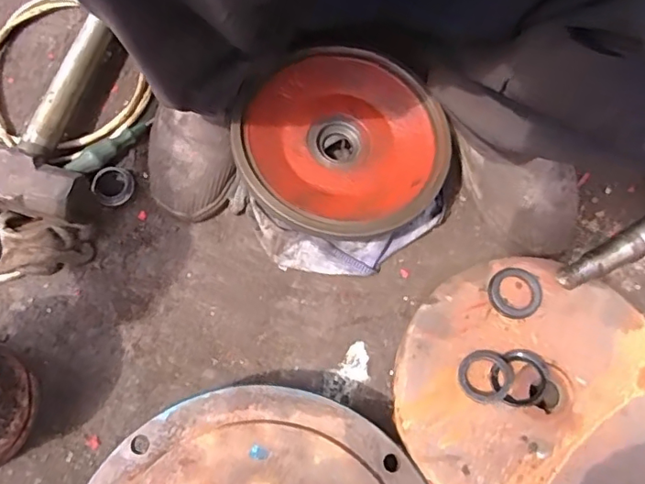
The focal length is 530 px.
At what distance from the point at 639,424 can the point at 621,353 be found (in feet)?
0.192

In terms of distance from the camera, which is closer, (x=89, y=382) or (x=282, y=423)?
(x=282, y=423)

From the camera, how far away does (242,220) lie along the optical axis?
55.1 centimetres

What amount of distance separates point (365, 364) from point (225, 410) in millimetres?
145

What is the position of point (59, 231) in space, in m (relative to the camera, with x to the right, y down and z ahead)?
(-0.256, -0.010, 0.506)

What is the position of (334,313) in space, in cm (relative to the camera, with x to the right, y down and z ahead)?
(1.2, 7.0, 52.2)

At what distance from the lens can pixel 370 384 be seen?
0.505 metres

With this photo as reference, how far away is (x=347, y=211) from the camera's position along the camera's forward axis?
49.0cm

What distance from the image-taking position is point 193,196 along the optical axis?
1.712 ft

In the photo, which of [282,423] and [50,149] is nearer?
[282,423]

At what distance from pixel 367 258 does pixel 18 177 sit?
0.342m

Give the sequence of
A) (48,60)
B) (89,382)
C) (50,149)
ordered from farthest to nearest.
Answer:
(48,60), (50,149), (89,382)

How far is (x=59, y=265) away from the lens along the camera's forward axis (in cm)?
51.6

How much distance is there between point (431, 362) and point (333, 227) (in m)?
0.144

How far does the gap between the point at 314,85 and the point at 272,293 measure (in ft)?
0.705

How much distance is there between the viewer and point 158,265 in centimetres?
52.5

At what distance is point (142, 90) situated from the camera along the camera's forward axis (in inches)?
22.81

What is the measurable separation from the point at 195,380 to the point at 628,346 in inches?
15.23

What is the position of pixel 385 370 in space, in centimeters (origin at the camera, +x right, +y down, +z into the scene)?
(5.9, 12.2, 51.0)

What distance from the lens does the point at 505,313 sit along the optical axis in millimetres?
477

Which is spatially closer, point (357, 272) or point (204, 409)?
point (204, 409)

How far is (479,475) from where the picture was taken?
438 millimetres

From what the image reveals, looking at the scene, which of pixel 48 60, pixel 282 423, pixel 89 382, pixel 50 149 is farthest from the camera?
pixel 48 60
